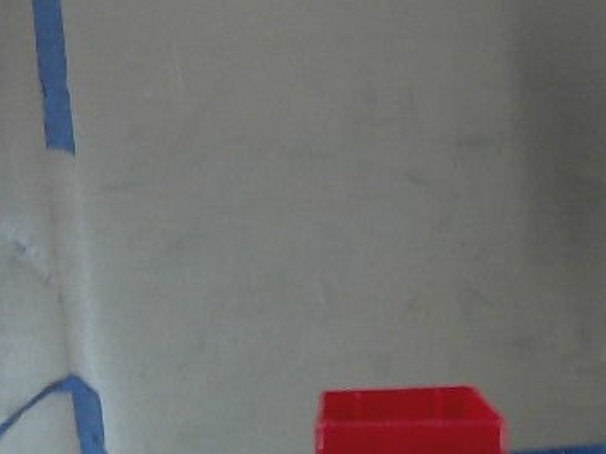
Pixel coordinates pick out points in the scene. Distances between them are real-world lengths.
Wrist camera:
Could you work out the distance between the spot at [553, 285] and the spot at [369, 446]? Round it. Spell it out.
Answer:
nineteen centimetres
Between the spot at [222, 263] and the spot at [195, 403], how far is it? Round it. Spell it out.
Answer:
five centimetres
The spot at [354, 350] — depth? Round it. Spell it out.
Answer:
thirty centimetres
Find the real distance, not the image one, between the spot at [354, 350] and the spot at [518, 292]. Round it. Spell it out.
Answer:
seven centimetres
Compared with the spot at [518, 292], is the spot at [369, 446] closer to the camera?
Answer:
yes
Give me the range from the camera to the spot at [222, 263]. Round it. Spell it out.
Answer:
thirty centimetres
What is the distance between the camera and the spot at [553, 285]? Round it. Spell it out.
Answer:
thirty centimetres
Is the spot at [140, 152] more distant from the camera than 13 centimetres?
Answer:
yes
